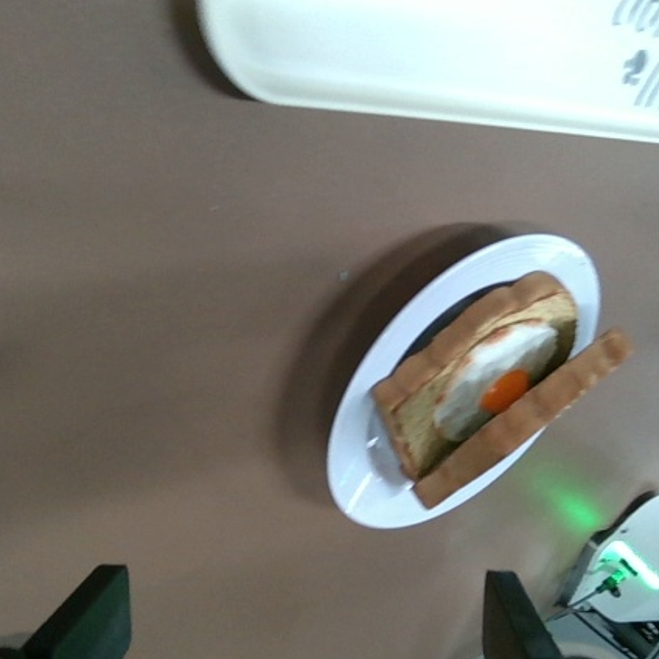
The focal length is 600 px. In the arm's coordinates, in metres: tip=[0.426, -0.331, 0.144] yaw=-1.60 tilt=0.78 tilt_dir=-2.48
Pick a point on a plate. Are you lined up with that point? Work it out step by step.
Plate: at (369, 488)
Where the gripper would land if lowered straight down: (134, 340)
Offset right in the image ≈ 0.109 m
Offset up in the image ≈ -0.141 m
Image right, in the arm's axes = (cos(yaw), sin(yaw)) = (cos(-1.60), sin(-1.60)) = (-0.029, -1.000)
Image up, in the arm's axes = (-sin(yaw), cos(yaw)) = (1.000, -0.029)
Move = offset right · image right + offset up · image up = 0.109 · (-0.029, -1.000) + (-0.141) · (1.000, -0.029) = (-0.144, -0.105) m
Target = tip + move = (0.426, -0.331) + (-0.144, -0.105) = (0.282, -0.436) m
Length of the move = √((-0.144)² + (-0.105)²) = 0.178 m
Lined up (within 0.02 m)? 0.178 ≥ 0.02, so no
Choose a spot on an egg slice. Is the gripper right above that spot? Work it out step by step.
Egg slice: at (524, 345)
Where the gripper would land if lowered straight down: (134, 340)
Offset right in the image ≈ 0.199 m
Offset up in the image ≈ -0.051 m
Image right, in the arm's axes = (cos(yaw), sin(yaw)) = (cos(-1.60), sin(-1.60)) = (-0.029, -1.000)
Image up, in the arm's axes = (-sin(yaw), cos(yaw)) = (1.000, -0.029)
Move = offset right · image right + offset up · image up = 0.199 · (-0.029, -1.000) + (-0.051) · (1.000, -0.029) = (-0.057, -0.198) m
Target = tip + move = (0.426, -0.331) + (-0.057, -0.198) = (0.369, -0.529) m
Length of the move = √((-0.057)² + (-0.198)²) = 0.206 m
Lined up (within 0.02 m)? 0.206 ≥ 0.02, so no
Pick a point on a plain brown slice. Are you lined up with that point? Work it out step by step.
Plain brown slice: at (504, 434)
Where the gripper would land if lowered straight down: (134, 340)
Offset right in the image ≈ 0.153 m
Offset up in the image ≈ -0.070 m
Image right, in the arm's axes = (cos(yaw), sin(yaw)) = (cos(-1.60), sin(-1.60)) = (-0.029, -1.000)
Image up, in the arm's axes = (-sin(yaw), cos(yaw)) = (1.000, -0.029)
Move = offset right · image right + offset up · image up = 0.153 · (-0.029, -1.000) + (-0.070) · (1.000, -0.029) = (-0.074, -0.151) m
Target = tip + move = (0.426, -0.331) + (-0.074, -0.151) = (0.352, -0.482) m
Length of the move = √((-0.074)² + (-0.151)²) = 0.168 m
Lined up (within 0.02 m)? 0.168 ≥ 0.02, so no
